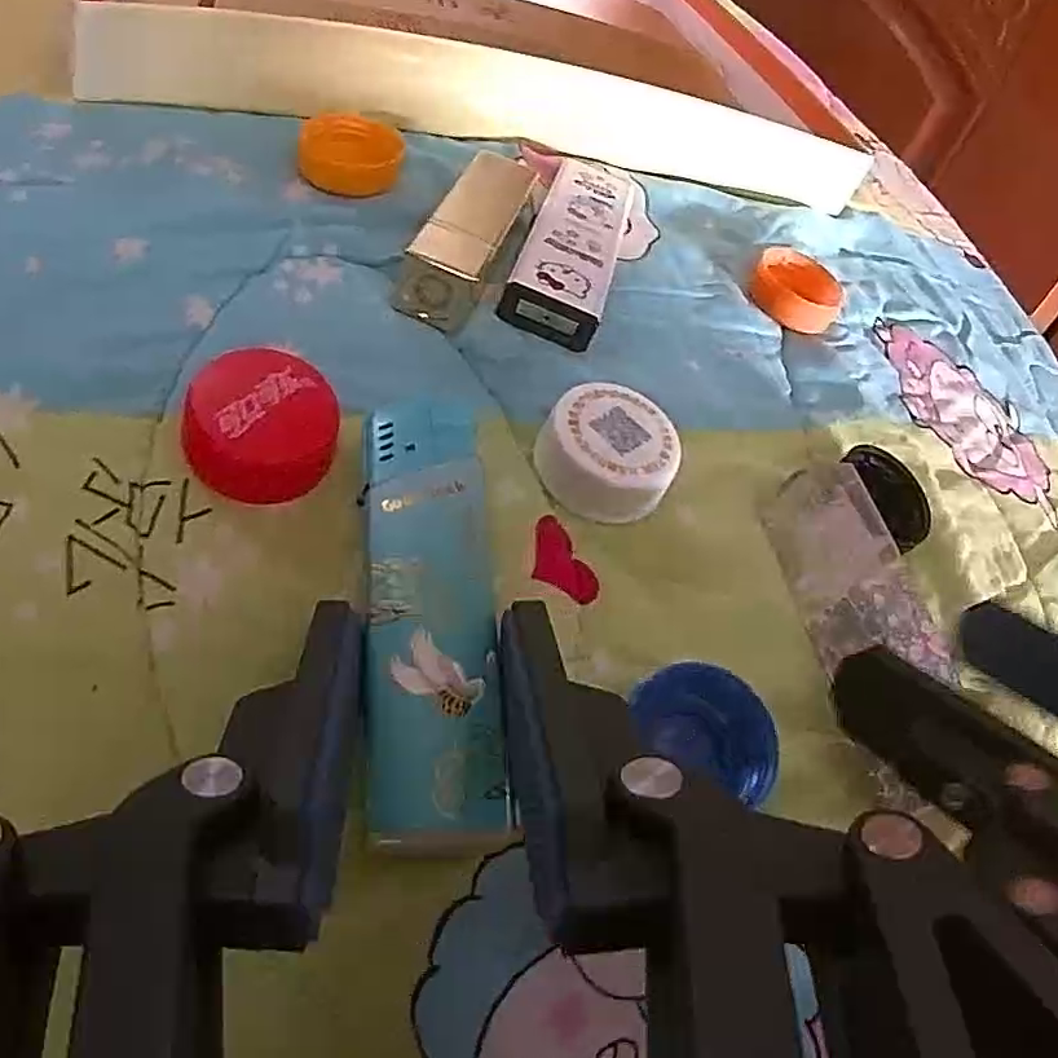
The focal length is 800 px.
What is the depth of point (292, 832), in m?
0.072
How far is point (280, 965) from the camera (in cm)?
9.2
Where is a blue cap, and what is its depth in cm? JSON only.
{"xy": [697, 715], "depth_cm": 12.7}
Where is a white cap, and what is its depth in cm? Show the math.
Position in the image: (604, 446)
Edge pixels: (549, 417), (665, 490)
Span in the image = sqrt((665 - 549)**2 + (490 - 417)**2) = 137 px
Physical span ~ 2.8 cm
Depth = focal length * physical span / span in the image = 800 * 2.8 / 137 = 16.4 cm
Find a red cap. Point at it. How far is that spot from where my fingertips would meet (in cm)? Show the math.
Where the fingertips would meet: at (434, 627), depth ~ 13.1 cm
Red cap: at (259, 411), depth ~ 14.2 cm
Forward = object depth - fingertip depth = 14.2 - 13.1 = 1.1 cm
Right of the fingertips ~ -3.2 cm
Down from the fingertips ~ -3.6 cm
Total distance = sqrt(forward**2 + right**2 + down**2) = sqrt(1.1**2 + (-3.2)**2 + (-3.6)**2) = 4.9 cm
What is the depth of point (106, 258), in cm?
17.1
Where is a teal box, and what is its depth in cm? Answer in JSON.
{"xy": [431, 669], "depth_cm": 11.8}
